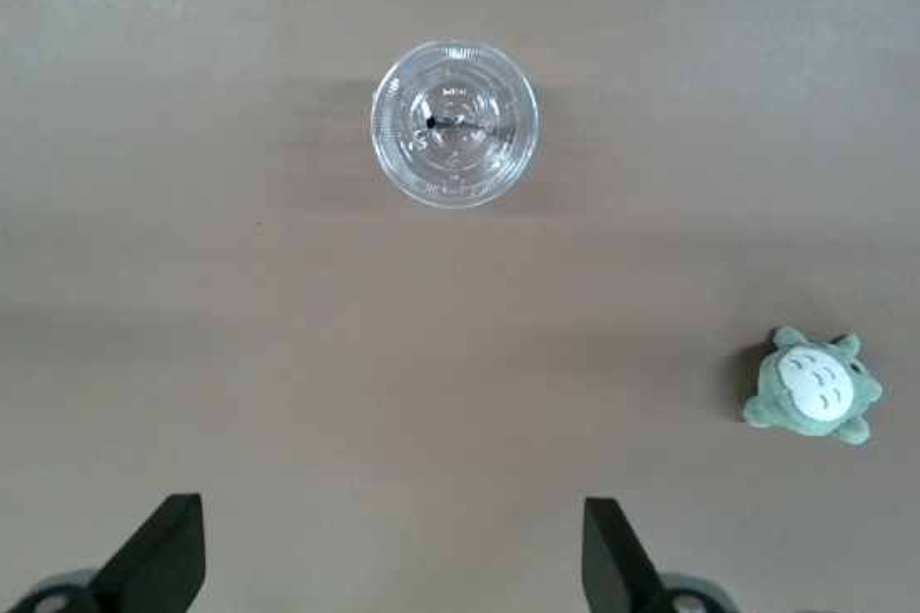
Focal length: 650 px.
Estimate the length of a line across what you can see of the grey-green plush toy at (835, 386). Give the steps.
Physical span ≈ 10.7 cm
Edge pixels: (760, 373), (880, 394)
Span in the image = √((880 − 760)² + (394 − 373)²) = 122 px
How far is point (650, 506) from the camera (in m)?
0.622
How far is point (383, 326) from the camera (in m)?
0.565
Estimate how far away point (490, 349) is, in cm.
57.3
